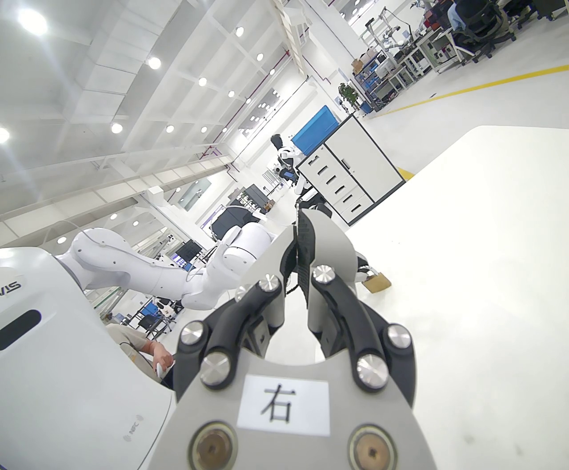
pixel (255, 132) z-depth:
5.68 m
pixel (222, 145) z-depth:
5.94 m
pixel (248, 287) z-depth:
0.09 m
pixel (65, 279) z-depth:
0.36 m
